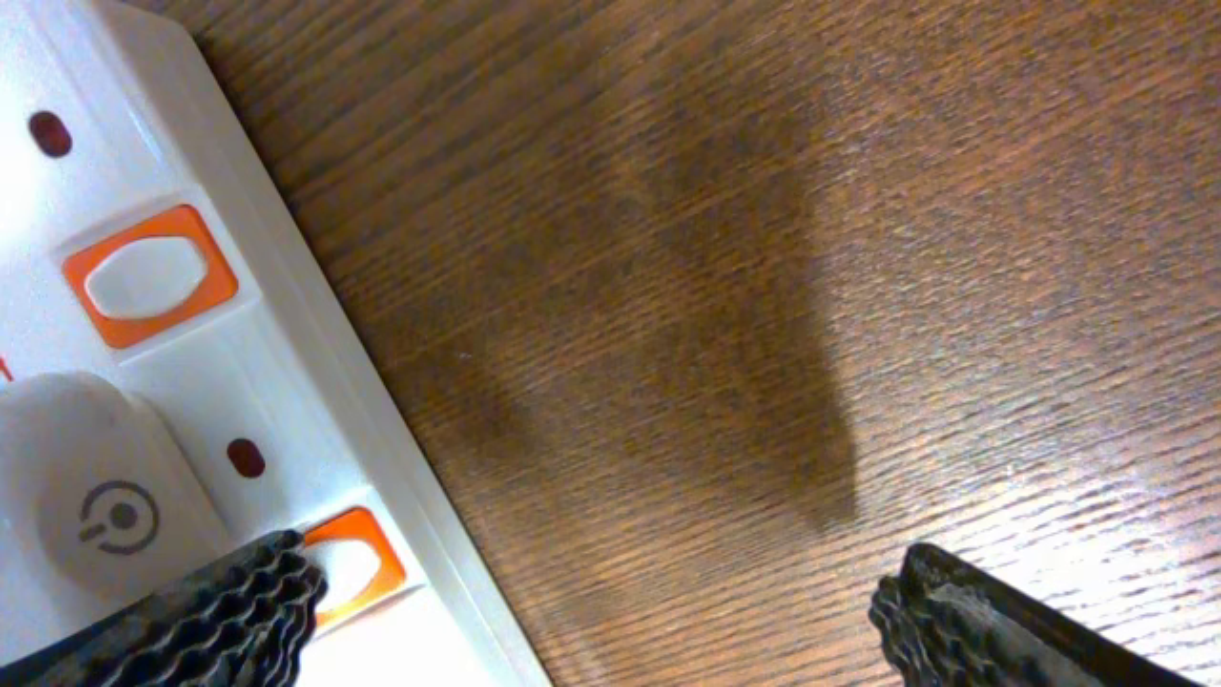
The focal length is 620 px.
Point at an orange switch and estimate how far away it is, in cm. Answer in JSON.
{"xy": [149, 277], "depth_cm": 9.4}
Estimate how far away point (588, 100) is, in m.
0.101
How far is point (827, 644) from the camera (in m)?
0.116
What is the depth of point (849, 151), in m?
0.096
